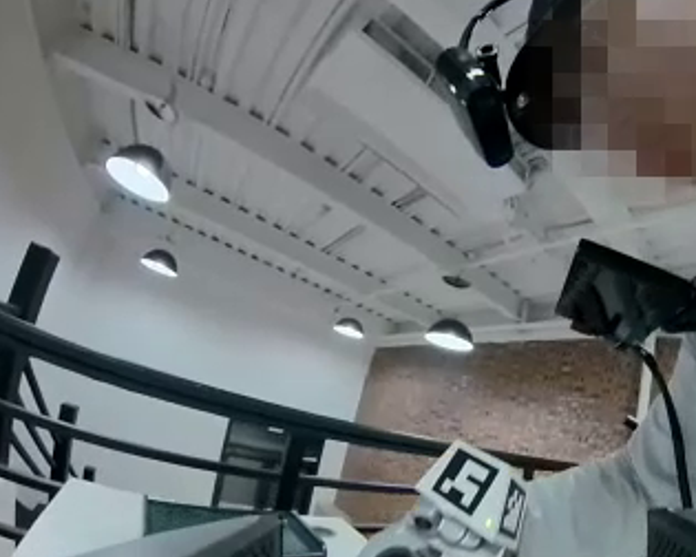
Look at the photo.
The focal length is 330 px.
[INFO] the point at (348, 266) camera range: 209.4 in
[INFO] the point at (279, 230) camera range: 191.6 in
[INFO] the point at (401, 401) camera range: 223.7 in
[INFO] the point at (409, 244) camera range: 136.7 in
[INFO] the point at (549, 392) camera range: 127.5 in
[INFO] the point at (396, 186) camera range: 124.3 in
